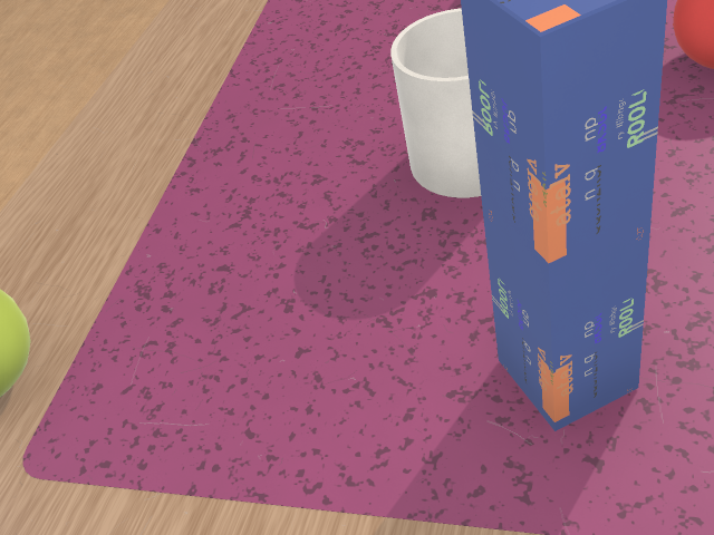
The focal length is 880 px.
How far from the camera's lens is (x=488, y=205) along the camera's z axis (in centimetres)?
33.0

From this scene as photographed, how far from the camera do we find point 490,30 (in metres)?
0.265

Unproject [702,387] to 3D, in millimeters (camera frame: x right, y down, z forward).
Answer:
(146, 51, 373)

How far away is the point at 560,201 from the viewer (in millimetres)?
283

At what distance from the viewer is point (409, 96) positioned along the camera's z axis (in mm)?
453

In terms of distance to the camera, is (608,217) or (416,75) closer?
(608,217)

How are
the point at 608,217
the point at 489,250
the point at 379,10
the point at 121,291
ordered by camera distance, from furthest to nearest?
the point at 379,10
the point at 121,291
the point at 489,250
the point at 608,217

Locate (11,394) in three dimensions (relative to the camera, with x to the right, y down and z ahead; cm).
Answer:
(-17.3, 6.3, 44.2)

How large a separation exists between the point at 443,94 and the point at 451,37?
0.065 metres

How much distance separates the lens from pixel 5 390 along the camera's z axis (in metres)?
0.426

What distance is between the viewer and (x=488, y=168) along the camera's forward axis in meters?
0.314

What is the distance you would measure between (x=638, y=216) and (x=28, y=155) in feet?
7.466

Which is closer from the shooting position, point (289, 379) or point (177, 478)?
point (177, 478)

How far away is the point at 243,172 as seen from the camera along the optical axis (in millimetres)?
537

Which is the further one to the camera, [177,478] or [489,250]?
[177,478]

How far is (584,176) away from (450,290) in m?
0.164

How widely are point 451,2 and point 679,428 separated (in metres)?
0.380

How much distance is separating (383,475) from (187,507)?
3.34 inches

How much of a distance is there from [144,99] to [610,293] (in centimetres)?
39.9

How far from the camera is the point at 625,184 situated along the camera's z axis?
0.957 ft

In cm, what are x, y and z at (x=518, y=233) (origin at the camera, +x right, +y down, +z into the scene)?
(5.7, -1.2, 31.4)

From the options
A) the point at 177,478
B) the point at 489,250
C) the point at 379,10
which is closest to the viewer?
the point at 489,250

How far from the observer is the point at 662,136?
0.491m
